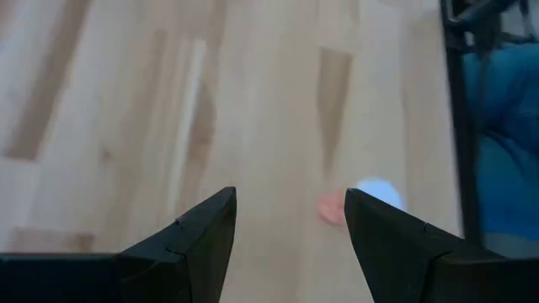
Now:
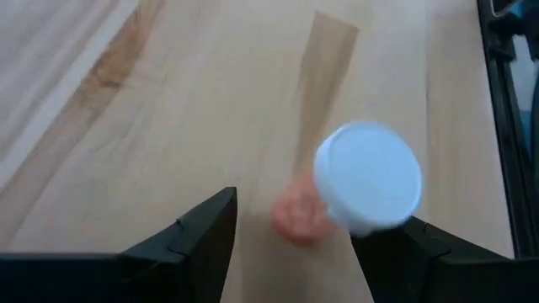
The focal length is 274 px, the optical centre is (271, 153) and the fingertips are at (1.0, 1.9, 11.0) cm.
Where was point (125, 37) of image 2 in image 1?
[201, 104]
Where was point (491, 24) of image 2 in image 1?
[450, 26]
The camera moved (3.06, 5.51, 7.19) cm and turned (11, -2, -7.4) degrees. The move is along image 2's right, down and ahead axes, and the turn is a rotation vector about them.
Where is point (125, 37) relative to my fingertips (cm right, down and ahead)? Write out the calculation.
In image 1: (201, 104)
Lens distortion: small
Corrected for the turn = (201, 104) rotated by (-11, 2, 7.4) degrees = (216, 149)
Disparity in y = 149 − 37 = 112 px
Pixels from centre = 149 − 153 = -4 px
Depth = (focal length × move down − pixels from centre × move ahead) ÷ disparity = (274 × 5.51 − (-4) × 7.19) ÷ 112 = (1509.74 − (-28.76)) ÷ 112 = 1538.5 ÷ 112 = 13.7 cm
Right of the camera = (x − centre x) × depth ÷ focal length = (125 − 271) × 13.7 ÷ 274 = -7.3 cm
Down from the camera = (y − centre y) × depth ÷ focal length = (37 − 153) × 13.7 ÷ 274 = -5.8 cm
Offset = (right, down, depth) − fingertips = (-7.3, -5.8, 13.7) − (1.0, 1.9, 11.0) = (-8.3, -7.7, 2.7) cm
Would closing now pinch that exact spot? no
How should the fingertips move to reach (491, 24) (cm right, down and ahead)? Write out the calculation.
In image 1: (450, 26)
Lens distortion: small
Corrected for the turn = (450, 26) rotated by (-11, 2, 7.4) degrees = (464, 106)
Disparity in y = 106 − 24 = 82 px
Pixels from centre = 106 − 153 = -47 px
Depth = (focal length × move down − pixels from centre × move ahead) ÷ disparity = (274 × 5.51 − (-47) × 7.19) ÷ 82 = (1509.74 − (-337.93)) ÷ 82 = 1847.67 ÷ 82 = 22.5 cm
Right of the camera ≈ 18.3 cm
Down from the camera ≈ -10.8 cm
Offset = (right, down, depth) − fingertips = (18.3, -10.8, 22.5) − (1.0, 1.9, 11.0) = (17.3, -12.7, 11.5) cm
Would closing now pinch that exact spot? no
